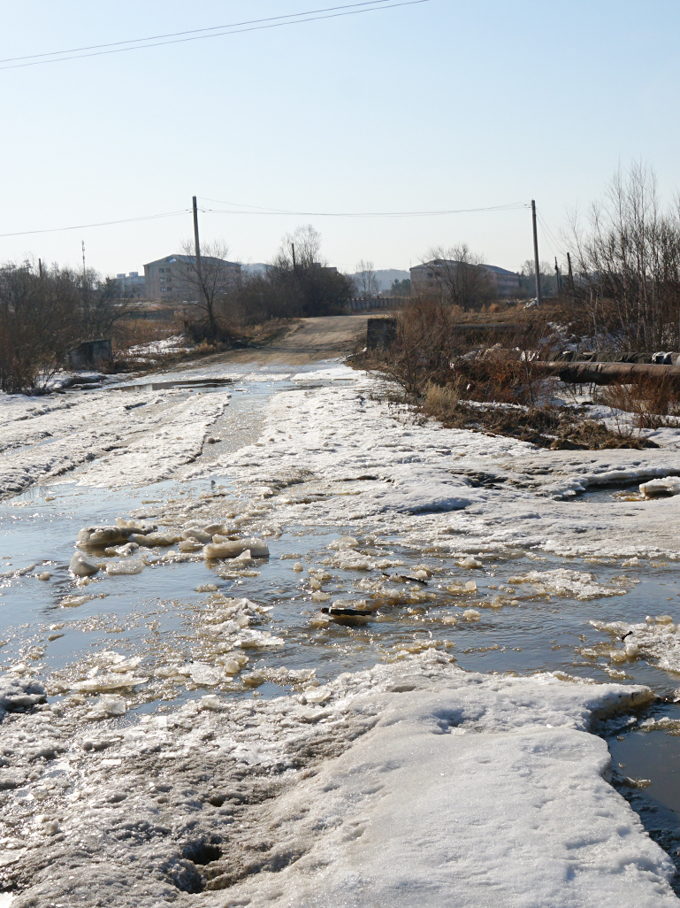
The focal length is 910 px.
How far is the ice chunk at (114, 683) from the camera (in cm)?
426.6
